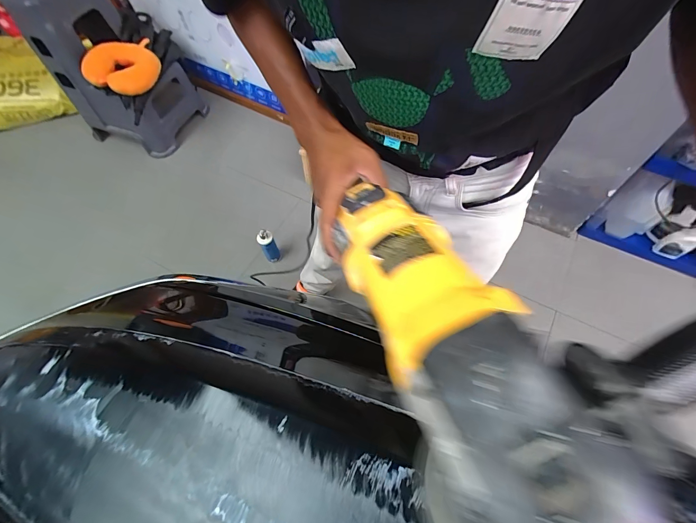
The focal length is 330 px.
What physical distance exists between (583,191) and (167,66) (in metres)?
1.981

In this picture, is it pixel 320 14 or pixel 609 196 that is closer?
pixel 320 14

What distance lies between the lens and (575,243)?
1.407 metres

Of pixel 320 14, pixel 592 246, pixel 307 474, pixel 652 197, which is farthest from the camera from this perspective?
pixel 592 246

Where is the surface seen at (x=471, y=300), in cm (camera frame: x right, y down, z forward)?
(7.4, 2.3, 19.8)

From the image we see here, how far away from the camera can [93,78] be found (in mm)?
1380

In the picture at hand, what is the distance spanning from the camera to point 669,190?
3.755 feet

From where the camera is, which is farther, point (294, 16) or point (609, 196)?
point (609, 196)

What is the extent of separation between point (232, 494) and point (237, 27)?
502 millimetres

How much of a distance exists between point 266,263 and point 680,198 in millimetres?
1638

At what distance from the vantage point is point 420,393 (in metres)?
0.186

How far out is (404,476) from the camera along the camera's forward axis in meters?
0.275

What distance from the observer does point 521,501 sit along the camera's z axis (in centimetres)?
14.7

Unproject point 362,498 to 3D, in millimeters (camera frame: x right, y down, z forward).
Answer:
(11, 195, 270)

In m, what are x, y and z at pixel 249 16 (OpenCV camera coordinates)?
(-0.113, -0.281, 0.378)

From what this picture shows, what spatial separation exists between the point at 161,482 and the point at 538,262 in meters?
1.518

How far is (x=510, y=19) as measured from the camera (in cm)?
20.8

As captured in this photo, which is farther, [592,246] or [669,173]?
[592,246]

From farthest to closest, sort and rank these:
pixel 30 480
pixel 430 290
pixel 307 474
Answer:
pixel 30 480 → pixel 307 474 → pixel 430 290

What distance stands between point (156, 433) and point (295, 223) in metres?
1.255

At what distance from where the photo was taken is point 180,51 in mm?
1774

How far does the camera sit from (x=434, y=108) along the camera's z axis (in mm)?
295

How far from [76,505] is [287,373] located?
218 millimetres
